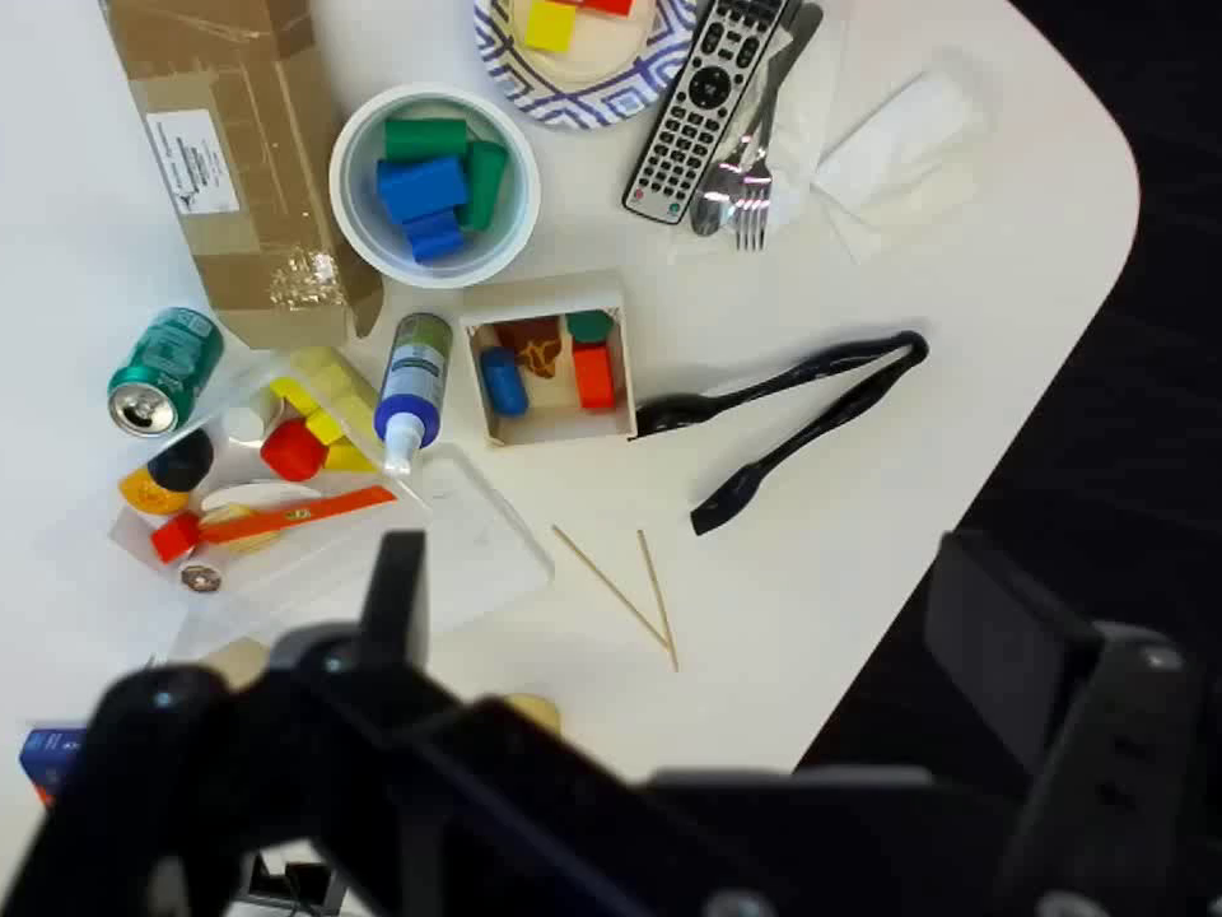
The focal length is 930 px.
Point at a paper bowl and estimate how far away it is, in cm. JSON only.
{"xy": [570, 105], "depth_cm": 68.3}
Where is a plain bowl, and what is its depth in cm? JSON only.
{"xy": [378, 242], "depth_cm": 70.3}
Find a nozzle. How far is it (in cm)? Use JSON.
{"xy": [404, 445], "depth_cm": 67.8}
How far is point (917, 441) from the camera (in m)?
0.867
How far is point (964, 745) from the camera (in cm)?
234.3
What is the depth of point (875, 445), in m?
0.873
